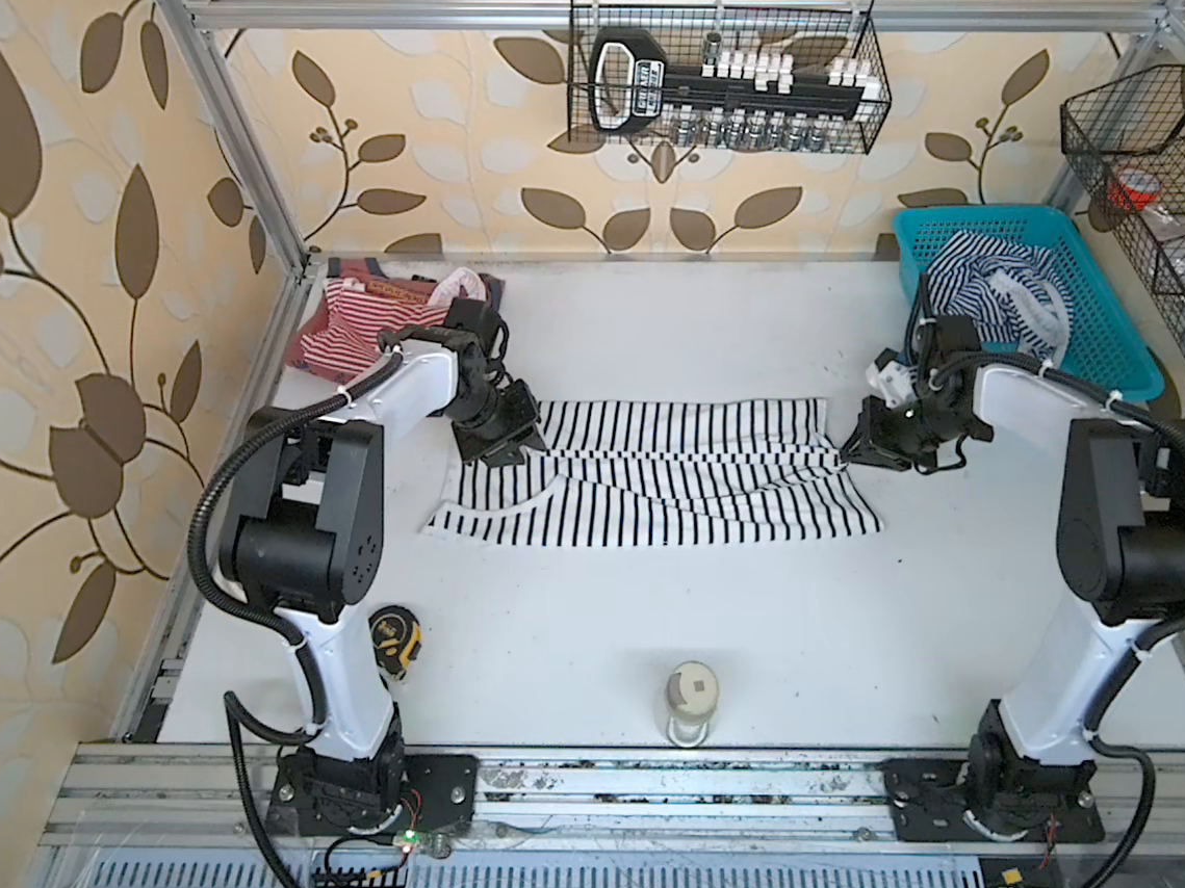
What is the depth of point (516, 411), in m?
0.869
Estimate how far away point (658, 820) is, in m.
0.747
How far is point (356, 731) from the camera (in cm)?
62.4
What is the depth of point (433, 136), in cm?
109.0
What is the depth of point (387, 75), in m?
1.009
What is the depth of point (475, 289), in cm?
113.0
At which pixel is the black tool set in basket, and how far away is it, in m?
(731, 97), 0.850 m
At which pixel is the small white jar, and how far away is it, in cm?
(692, 686), 72.2 cm
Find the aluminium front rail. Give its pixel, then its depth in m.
(166, 836), 0.739 m
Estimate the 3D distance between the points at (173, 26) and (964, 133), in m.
1.053
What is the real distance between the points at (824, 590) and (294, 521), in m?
0.652
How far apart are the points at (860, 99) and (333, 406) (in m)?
0.645
